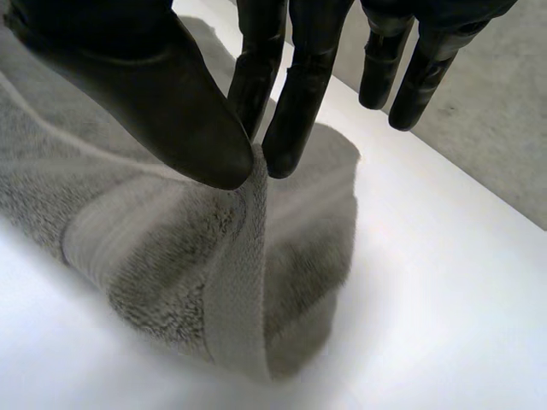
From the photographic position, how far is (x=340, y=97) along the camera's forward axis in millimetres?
664

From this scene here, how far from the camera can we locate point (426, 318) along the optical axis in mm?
382

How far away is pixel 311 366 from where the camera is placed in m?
0.319

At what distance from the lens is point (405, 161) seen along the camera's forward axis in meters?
0.580

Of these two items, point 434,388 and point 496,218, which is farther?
point 496,218

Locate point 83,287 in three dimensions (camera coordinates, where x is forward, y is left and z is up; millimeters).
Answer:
(306, 171, -78)

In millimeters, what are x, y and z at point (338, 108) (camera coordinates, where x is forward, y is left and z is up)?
(626, -125, 174)

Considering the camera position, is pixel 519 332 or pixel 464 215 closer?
pixel 519 332

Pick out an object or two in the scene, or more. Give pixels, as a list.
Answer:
- towel [172, 247]

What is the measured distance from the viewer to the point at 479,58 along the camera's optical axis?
22.43 inches

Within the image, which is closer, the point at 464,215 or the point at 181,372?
the point at 181,372

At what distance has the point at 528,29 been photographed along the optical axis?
0.520 m

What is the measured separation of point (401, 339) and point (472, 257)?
0.196 meters

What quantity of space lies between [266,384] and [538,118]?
1.894ft

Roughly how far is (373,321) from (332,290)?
53 mm

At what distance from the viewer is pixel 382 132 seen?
619mm

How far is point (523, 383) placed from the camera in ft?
1.179

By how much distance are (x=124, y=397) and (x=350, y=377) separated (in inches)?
7.89
